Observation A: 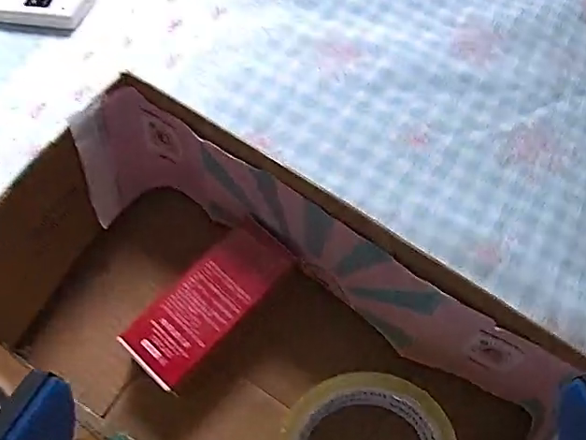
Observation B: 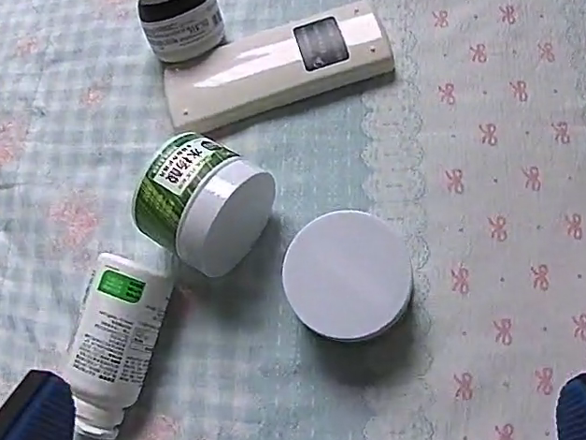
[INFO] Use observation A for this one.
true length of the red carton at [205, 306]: 104 mm.
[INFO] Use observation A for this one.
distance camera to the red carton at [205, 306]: 308 mm.
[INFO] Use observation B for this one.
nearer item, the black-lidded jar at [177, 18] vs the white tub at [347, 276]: The white tub.
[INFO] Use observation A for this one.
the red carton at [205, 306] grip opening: 43 mm.
